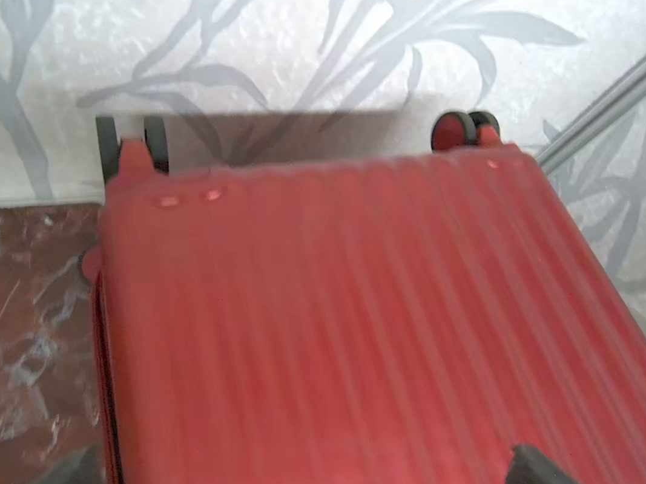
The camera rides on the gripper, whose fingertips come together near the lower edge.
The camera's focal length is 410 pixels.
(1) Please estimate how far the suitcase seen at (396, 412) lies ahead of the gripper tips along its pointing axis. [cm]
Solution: Around 10.8 cm forward.
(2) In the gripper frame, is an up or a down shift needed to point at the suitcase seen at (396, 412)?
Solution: Move the gripper down.
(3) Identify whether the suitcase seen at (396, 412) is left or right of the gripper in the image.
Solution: I'd say right.
